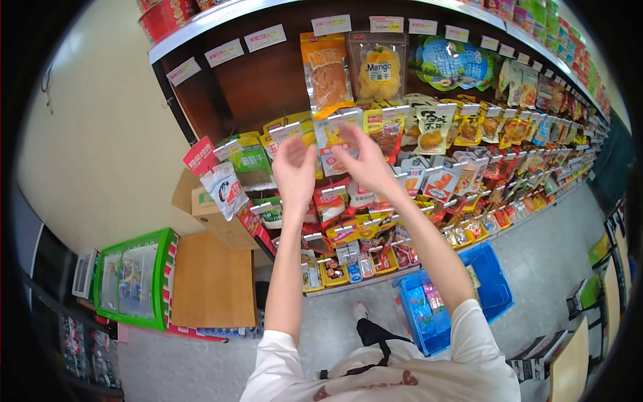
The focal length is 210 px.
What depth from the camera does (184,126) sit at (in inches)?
16.03

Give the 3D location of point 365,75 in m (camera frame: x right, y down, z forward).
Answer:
(0.100, -0.368, 0.469)

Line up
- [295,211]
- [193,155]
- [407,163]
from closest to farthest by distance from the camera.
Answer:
[295,211] < [193,155] < [407,163]

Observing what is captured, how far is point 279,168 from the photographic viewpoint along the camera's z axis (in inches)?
13.18

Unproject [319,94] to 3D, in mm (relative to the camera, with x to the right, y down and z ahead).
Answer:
(-24, -301, 475)

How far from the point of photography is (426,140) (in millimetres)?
636

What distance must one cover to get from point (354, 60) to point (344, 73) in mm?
49

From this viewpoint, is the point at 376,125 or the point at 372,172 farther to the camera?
the point at 376,125

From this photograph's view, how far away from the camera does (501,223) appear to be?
4.429 feet

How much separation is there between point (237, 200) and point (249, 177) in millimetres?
117

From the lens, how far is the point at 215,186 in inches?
21.44

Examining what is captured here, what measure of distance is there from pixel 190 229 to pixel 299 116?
1.02 m

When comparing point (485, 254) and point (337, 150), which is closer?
point (337, 150)

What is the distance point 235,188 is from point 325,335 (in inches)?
46.67

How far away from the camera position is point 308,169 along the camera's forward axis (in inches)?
13.02

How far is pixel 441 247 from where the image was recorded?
0.30 metres

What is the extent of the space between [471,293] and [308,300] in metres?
1.38

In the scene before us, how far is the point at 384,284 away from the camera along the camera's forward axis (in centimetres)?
150.2

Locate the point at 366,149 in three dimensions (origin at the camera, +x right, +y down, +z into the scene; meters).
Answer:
(0.064, -0.104, 0.337)

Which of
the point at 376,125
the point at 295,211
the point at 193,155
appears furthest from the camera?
the point at 376,125

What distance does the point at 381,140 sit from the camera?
0.62m

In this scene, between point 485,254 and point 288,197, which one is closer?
point 288,197

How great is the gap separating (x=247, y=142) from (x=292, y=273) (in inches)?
16.91
